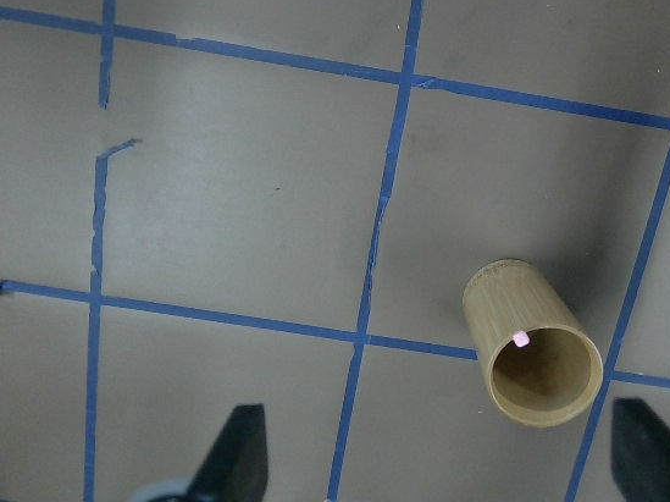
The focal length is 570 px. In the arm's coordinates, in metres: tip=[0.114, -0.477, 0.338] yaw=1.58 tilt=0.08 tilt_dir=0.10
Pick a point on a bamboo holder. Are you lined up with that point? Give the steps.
Bamboo holder: pixel (543, 382)
Going straight down, the gripper lands at: (404, 200)
Error right in the picture ≈ 0.105 m
Error up in the picture ≈ -0.134 m
Picture right, in the arm's axes = (cos(yaw), sin(yaw)) = (cos(1.58), sin(1.58)) = (-0.009, 1.000)
Picture up, in the arm's axes = (-sin(yaw), cos(yaw)) = (-1.000, -0.009)
Move = error right * picture right + error up * picture up = 0.105 * (-0.009, 1.000) + (-0.134) * (-1.000, -0.009) = (0.133, 0.106) m
Goal = tip + move = (0.114, -0.477) + (0.133, 0.106) = (0.247, -0.371) m
Distance to move = sqrt(0.133^2 + 0.106^2) = 0.170 m
Lined up (within 0.02 m)? 0.170 >= 0.02, so no
